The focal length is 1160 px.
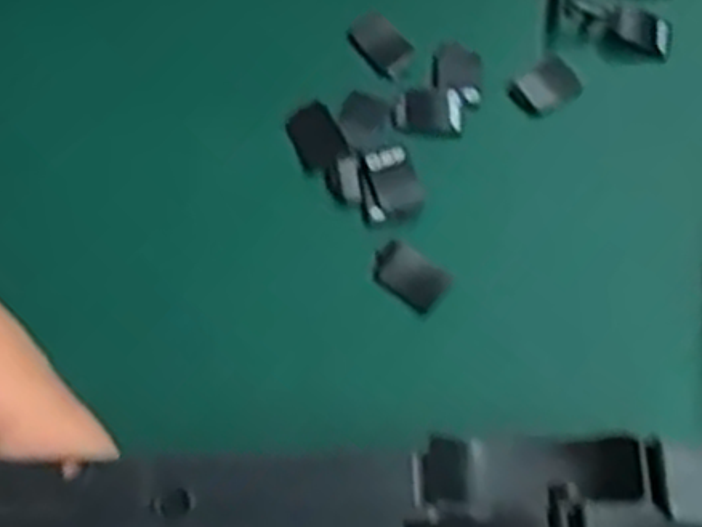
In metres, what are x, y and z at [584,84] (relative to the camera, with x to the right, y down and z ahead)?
(0.058, -0.045, 0.286)

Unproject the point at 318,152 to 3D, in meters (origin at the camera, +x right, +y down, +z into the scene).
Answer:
(-0.008, -0.026, 0.271)

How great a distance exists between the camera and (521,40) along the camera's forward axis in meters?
0.287

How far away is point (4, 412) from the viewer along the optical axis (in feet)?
0.651

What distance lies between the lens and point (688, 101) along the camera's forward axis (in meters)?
0.286

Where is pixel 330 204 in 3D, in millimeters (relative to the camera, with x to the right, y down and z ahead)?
(-5, -14, 269)

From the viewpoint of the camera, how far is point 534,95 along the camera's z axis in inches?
11.09

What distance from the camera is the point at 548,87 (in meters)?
0.280

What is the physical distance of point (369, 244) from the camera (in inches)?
10.37

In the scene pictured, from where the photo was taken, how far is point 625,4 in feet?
0.962

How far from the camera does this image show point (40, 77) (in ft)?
1.970

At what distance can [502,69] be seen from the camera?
0.284 meters
